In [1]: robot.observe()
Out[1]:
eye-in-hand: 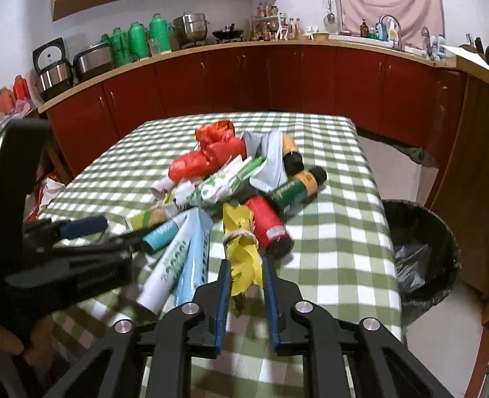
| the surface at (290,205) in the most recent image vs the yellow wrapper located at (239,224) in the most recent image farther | surface at (290,205) in the most recent image |
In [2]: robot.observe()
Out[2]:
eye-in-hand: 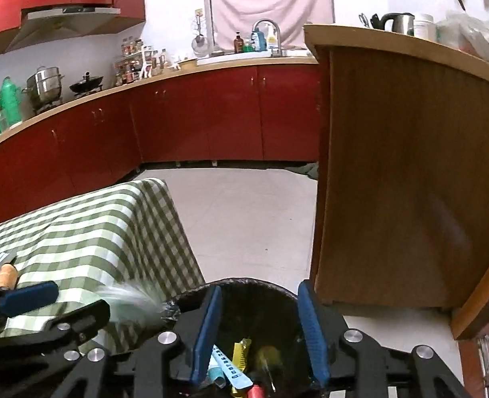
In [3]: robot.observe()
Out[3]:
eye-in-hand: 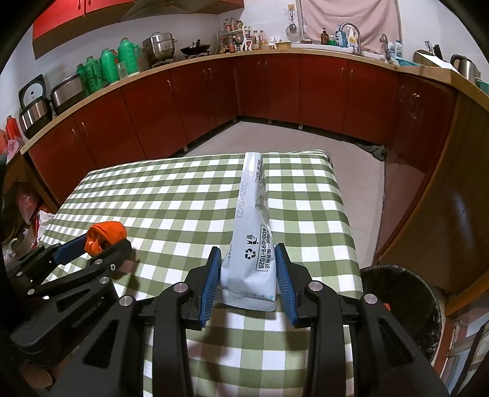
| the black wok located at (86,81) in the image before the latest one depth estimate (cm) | 143.1 |
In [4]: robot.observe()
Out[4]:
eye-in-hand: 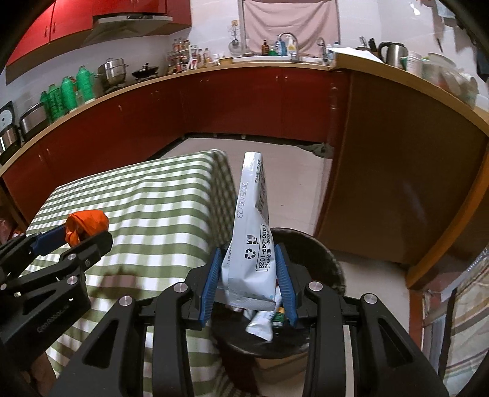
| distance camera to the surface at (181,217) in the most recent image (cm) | 22.0 |
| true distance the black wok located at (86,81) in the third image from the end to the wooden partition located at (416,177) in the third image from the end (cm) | 204.8 |
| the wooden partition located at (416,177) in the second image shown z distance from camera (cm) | 41.8 |
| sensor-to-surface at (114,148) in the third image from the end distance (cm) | 164.2 |
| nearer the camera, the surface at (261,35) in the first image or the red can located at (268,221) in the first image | red can located at (268,221) in the first image |
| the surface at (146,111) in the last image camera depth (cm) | 129.3 |
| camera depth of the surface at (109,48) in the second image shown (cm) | 183.3 |
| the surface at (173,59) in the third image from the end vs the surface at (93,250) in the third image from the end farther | surface at (173,59) in the third image from the end |
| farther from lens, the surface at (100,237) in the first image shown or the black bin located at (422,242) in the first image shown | black bin located at (422,242) in the first image shown |
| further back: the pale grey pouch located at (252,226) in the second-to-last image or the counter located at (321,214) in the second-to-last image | counter |
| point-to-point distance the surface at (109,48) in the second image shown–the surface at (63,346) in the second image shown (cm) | 268.5 |
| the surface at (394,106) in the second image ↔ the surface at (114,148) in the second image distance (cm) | 179.0 |
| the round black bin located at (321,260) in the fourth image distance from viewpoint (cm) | 28.5 |
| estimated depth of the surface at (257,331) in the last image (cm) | 23.9 |
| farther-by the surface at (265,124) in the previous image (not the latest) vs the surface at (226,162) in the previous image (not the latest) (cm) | 147.3 |
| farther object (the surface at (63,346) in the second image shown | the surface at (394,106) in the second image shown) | surface at (394,106) in the second image shown |
